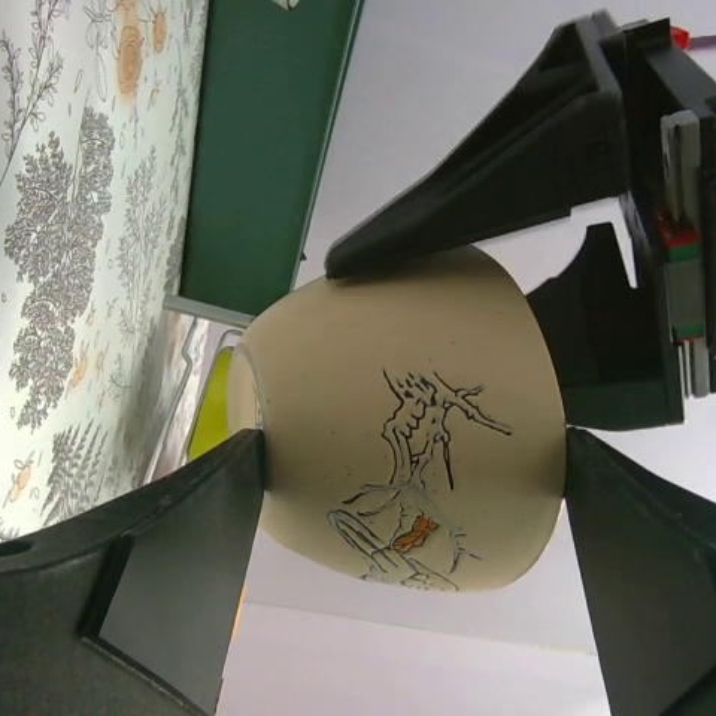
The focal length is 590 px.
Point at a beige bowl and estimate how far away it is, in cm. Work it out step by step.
Pixel: (400, 391)
Endpoints: (367, 282), (433, 588)
Size in pixels = √((433 − 367)² + (588 − 282)²) = 313 px
Actual size ≈ 8.0 cm
Distance = focal length × actual size ÷ size in pixels = 590 × 8.0 ÷ 313 = 15.1 cm
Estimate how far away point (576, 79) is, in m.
0.167
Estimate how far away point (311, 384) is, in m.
0.140
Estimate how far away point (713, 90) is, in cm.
13.6
